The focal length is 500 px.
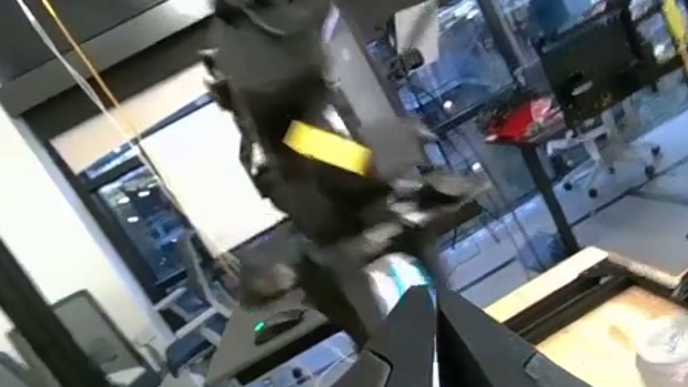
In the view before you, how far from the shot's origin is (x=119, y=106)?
359.5 cm

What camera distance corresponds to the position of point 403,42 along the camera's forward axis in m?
3.276

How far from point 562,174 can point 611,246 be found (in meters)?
1.019

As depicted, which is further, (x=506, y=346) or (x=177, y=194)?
(x=177, y=194)

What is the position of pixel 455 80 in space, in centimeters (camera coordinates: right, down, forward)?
(84.6, -84.5, 372.0)

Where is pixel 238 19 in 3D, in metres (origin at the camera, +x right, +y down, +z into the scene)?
(-0.062, -0.105, 0.316)

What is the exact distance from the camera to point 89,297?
10.079 ft

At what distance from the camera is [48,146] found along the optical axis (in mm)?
3632

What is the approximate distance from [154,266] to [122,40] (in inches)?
60.62

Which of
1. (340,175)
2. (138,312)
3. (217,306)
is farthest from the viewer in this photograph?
(138,312)

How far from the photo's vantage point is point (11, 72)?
139.19 inches

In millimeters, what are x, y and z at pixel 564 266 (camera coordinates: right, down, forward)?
(396, 130, 849)

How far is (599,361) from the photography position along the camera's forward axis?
0.591 meters

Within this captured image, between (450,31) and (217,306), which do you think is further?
(450,31)

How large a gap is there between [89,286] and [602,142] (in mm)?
3673

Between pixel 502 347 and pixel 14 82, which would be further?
pixel 14 82

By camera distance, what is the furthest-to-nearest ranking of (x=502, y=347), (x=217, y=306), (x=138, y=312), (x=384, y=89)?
(x=138, y=312) > (x=217, y=306) > (x=384, y=89) > (x=502, y=347)

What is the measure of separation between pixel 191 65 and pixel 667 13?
291.2 cm

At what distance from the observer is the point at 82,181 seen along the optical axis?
144.36 inches

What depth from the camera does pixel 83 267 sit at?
11.047 feet

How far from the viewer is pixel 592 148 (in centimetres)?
352.9

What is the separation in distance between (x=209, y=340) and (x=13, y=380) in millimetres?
1072

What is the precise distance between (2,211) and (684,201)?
13.440 feet
